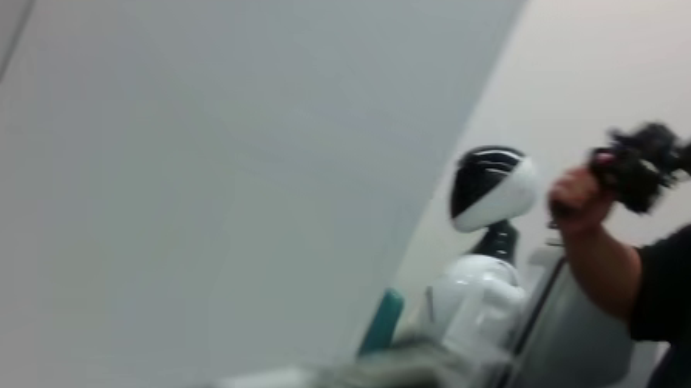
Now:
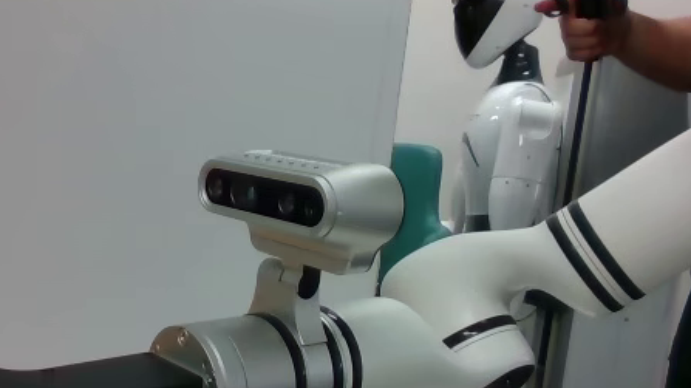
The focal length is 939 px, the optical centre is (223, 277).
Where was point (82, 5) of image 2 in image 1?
[135, 89]
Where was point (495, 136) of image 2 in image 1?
[457, 301]
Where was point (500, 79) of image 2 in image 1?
[476, 249]
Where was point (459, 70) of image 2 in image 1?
[444, 227]
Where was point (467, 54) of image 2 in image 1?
[455, 216]
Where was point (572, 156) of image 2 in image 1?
[520, 342]
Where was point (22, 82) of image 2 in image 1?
[54, 139]
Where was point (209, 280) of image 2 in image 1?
[167, 379]
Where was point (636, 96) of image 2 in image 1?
[594, 306]
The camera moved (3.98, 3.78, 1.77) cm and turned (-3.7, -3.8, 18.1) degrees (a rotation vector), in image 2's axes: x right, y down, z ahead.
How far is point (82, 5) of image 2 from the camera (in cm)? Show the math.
Same point in image 1: (135, 89)
Lens distortion: small
Without the rotation = (135, 89) rotated by (3.7, 3.8, -18.1) degrees = (132, 55)
Shift in x = 132 − 82 = 50 px
Pixels from centre = 132 − 223 = -91 px
Depth = (focal length × move right − pixels from centre × move ahead) / shift = (939 × 3.98 − (-91) × 1.77) / 50 = (3737.22 − (-161.07)) / 50 = 3898.29 / 50 = 78.0 cm
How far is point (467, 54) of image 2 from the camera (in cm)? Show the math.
Same point in image 1: (455, 216)
Lens distortion: small
Without the rotation = (455, 216) rotated by (3.7, 3.8, -18.1) degrees = (482, 73)
Shift in y = 73 − 54 = 19 px
Pixels from centre = 73 − 277 = -204 px
Depth = (focal length × move down − pixels from centre × move ahead) / shift = (939 × 3.78 − (-204) × 1.77) / 19 = (3549.42 − (-361.08)) / 19 = 3910.5 / 19 = 205.8 cm
